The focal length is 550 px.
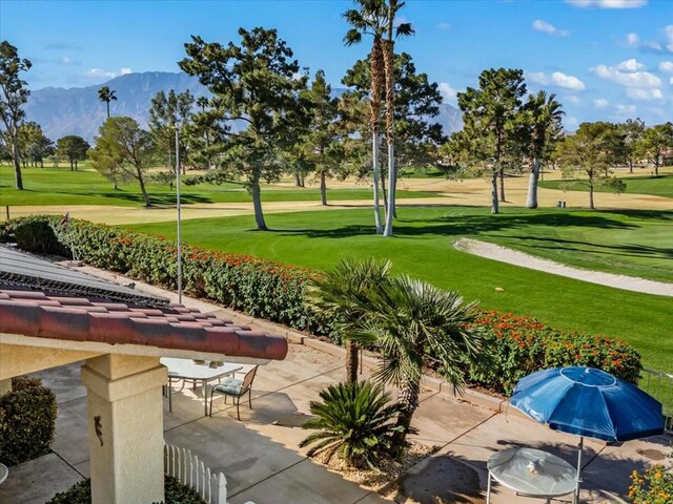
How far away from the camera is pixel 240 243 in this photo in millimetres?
30438

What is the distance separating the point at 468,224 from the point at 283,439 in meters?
31.2

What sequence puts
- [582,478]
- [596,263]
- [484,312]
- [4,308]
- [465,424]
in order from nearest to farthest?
[4,308] < [582,478] < [465,424] < [484,312] < [596,263]

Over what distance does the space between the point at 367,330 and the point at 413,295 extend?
0.88 m

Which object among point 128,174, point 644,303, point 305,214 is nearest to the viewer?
point 644,303

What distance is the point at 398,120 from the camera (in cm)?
4050

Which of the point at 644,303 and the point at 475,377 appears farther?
the point at 644,303

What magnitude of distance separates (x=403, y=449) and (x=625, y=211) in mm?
45706

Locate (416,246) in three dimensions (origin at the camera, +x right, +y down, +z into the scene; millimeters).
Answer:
(3854, -277, 26234)

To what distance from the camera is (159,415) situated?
4.74m

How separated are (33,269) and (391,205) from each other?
86.6ft

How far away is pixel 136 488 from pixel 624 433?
5097mm

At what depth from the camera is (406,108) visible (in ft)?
136

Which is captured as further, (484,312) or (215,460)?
(484,312)

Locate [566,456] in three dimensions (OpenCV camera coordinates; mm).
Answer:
(3714, 3306, 8852)

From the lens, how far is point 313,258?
82.0 feet

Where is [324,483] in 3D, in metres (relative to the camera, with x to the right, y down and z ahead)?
(-0.17, 3.34, 7.89)

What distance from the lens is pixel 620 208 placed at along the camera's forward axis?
51719 millimetres

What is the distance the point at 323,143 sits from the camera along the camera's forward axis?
5294cm

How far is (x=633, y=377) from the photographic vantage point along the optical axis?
9484 millimetres

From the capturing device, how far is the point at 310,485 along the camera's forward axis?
7.81 m

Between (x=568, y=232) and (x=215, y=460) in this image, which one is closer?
(x=215, y=460)

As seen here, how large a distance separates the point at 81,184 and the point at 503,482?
80.8m
